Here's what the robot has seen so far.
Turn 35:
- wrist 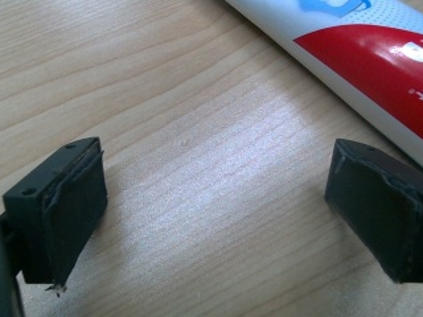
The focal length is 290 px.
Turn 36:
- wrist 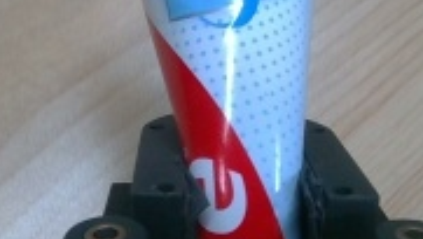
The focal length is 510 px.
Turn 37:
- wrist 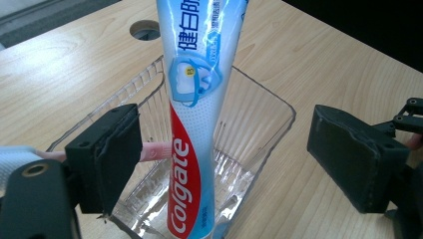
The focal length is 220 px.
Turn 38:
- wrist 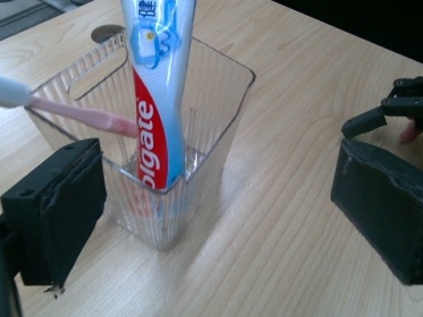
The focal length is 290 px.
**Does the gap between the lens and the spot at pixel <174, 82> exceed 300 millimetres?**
No.

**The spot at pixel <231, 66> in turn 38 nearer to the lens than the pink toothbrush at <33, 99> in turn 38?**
No.

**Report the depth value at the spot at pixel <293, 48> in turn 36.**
The camera is 87 millimetres from the spot at pixel <293, 48> in turn 36.

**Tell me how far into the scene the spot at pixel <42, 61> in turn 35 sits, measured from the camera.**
The depth is 124 millimetres.

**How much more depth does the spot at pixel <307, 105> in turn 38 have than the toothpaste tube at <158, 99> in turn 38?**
About 160 millimetres.

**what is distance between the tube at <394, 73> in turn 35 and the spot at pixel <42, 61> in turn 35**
About 139 millimetres.

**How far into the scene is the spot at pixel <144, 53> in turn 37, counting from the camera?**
That's 295 millimetres.

